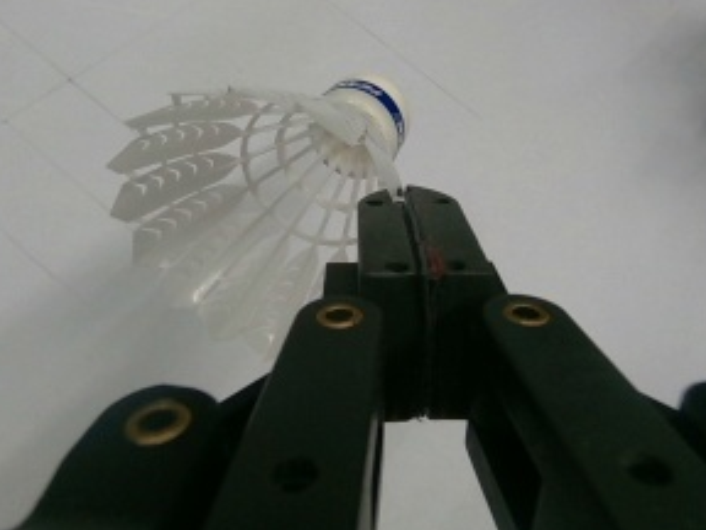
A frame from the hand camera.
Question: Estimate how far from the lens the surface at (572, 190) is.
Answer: approx. 25.0 cm

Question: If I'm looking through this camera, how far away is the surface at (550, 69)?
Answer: approx. 27.9 cm

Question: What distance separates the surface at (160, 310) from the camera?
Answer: approx. 19.5 cm

